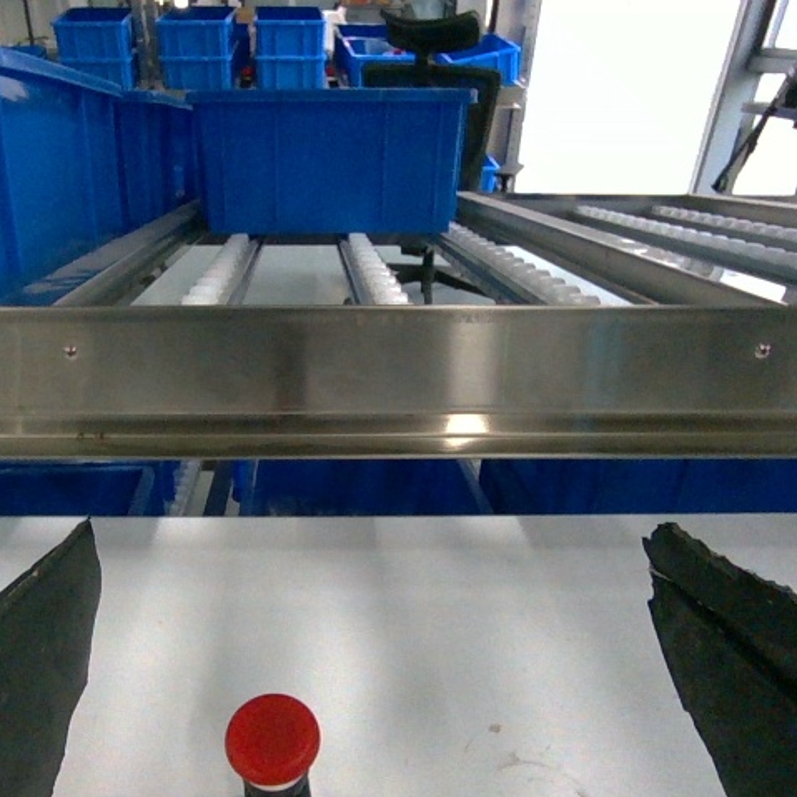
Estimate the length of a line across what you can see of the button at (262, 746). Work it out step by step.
True size ≈ 3.7 cm
Edge pixels: (225, 746), (320, 746)
Size in the image = 320 - 225 = 95 px
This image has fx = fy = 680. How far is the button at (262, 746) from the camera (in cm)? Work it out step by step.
Distance from the camera = focal length × true size / size in the image = 680 × 3.7 / 95 = 26.5 cm
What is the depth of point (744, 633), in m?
0.081
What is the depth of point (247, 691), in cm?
36.7
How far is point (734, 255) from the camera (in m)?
0.823
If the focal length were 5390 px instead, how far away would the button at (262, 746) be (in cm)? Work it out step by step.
Distance from the camera = focal length × true size / size in the image = 5390 × 3.7 / 95 = 209.9 cm
